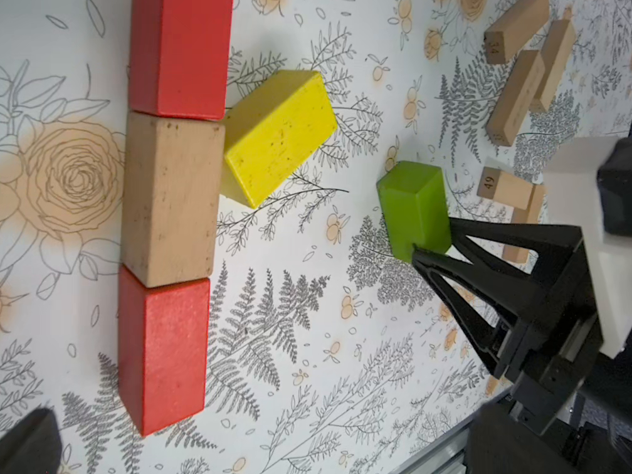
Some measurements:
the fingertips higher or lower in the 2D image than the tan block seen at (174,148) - lower
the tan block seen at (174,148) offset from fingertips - 1.2 inches to the left; 1.2 inches up; 3.2 inches forward
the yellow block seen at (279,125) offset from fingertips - 0.4 inches to the right; 1.1 inches up; 4.3 inches forward
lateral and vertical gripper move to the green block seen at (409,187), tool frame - 3.7 inches to the right; 1.2 inches down
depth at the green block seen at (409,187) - 10.4 inches
